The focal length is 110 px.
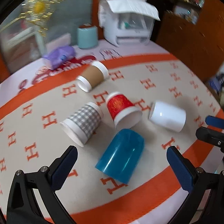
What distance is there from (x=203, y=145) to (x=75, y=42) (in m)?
0.830

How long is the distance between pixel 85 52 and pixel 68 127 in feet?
1.443

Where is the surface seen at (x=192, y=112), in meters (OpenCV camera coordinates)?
(0.290, -0.001, 0.304)

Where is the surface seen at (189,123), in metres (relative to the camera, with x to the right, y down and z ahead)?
(0.256, 0.034, 0.280)

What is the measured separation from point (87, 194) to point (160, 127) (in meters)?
0.253

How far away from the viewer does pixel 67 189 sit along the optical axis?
0.581ft

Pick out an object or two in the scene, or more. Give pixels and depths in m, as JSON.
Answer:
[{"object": "teal canister", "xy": [87, 37], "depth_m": 0.424}, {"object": "red paper cup", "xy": [123, 110], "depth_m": 0.218}, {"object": "white cup", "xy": [168, 116], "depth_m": 0.234}, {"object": "purple tissue pack", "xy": [59, 57], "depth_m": 0.372}, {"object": "grey checked cup", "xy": [83, 124], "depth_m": 0.202}, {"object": "brown cup", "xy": [94, 76], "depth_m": 0.291}]

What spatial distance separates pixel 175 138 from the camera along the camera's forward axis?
25.4cm

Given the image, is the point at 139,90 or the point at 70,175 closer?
the point at 70,175

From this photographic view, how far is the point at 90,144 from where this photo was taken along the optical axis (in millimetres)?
239

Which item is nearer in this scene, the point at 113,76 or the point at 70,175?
the point at 70,175

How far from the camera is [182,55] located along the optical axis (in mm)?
1361

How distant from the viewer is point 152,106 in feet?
0.941

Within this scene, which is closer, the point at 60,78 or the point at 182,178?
the point at 182,178

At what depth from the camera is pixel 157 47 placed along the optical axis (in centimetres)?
56.8

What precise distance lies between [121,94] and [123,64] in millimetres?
223

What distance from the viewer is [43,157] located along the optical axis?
211 mm

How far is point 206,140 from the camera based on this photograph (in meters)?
0.092
